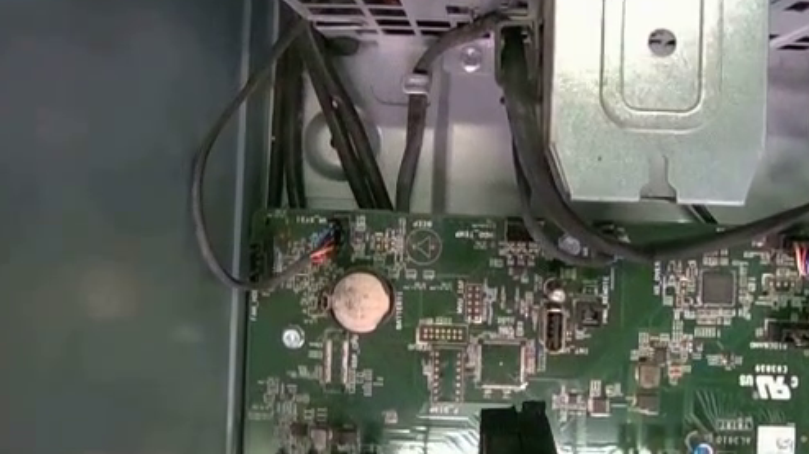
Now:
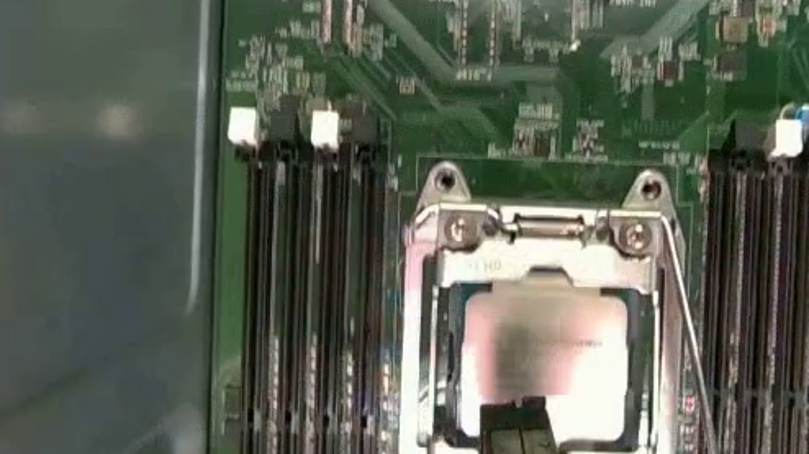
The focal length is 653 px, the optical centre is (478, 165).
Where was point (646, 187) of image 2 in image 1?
out of view
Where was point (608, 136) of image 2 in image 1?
out of view
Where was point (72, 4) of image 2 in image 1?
out of view
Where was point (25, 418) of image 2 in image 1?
out of view
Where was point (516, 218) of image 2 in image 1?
out of view
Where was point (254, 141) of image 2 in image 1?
out of view
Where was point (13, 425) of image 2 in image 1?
out of view
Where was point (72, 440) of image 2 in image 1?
out of view
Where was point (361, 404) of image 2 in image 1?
out of view
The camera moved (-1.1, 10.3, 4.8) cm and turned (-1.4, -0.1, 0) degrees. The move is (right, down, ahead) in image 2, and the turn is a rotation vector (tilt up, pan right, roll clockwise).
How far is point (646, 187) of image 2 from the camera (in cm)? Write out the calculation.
Same point in image 1: out of view, so can't triangulate
Depth by eye ≈ 17.8 cm
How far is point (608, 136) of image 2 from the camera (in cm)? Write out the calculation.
Same point in image 1: out of view, so can't triangulate
Depth by eye ≈ 17.7 cm
